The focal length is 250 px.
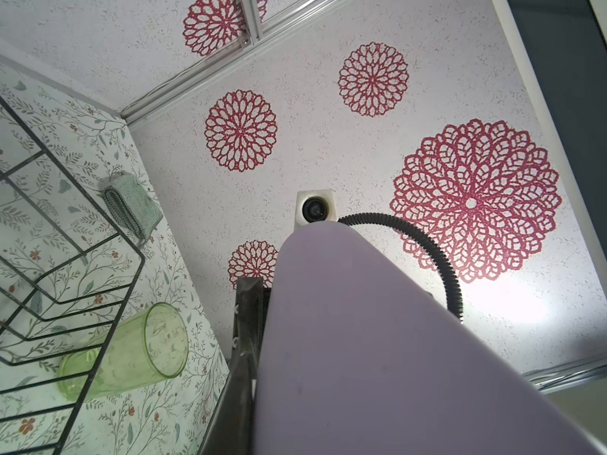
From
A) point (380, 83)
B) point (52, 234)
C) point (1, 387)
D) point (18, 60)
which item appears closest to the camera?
point (1, 387)

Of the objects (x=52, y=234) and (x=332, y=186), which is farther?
(x=332, y=186)

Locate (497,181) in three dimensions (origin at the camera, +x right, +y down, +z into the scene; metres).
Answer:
(0.462, -0.107, 0.716)

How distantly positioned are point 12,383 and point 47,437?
7.0cm

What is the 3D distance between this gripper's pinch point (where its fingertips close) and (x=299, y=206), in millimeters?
151

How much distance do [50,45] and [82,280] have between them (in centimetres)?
41.1

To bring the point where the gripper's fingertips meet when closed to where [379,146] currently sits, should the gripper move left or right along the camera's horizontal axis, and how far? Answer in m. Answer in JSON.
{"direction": "right", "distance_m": 0.205}

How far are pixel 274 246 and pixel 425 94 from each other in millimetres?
528

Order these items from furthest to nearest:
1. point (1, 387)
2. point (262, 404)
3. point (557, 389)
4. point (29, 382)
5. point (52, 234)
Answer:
1. point (557, 389)
2. point (52, 234)
3. point (29, 382)
4. point (1, 387)
5. point (262, 404)

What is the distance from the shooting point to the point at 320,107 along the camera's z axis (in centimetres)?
68.8

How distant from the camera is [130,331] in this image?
254mm

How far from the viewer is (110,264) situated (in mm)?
402

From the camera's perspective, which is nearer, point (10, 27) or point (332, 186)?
point (10, 27)

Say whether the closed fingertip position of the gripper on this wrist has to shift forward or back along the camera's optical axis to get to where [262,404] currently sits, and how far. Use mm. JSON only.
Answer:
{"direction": "back", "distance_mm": 26}

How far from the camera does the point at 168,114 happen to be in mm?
680

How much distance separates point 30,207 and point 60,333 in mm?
171

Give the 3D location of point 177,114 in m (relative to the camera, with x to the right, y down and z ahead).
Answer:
(-0.367, -0.307, 0.682)

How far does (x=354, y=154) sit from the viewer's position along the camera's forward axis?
703mm

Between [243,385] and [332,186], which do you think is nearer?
[243,385]

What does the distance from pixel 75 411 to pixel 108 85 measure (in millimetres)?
653

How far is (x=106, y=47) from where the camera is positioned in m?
0.455

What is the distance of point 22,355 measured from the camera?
0.233 m

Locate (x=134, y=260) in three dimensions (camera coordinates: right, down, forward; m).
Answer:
(-0.342, 0.063, 0.465)

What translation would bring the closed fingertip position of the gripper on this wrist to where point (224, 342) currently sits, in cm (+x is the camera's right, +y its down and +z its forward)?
(-22.7, 27.8, 65.7)

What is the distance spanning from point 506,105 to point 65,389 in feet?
3.225

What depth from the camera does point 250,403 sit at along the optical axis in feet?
0.227

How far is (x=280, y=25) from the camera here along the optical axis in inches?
24.76
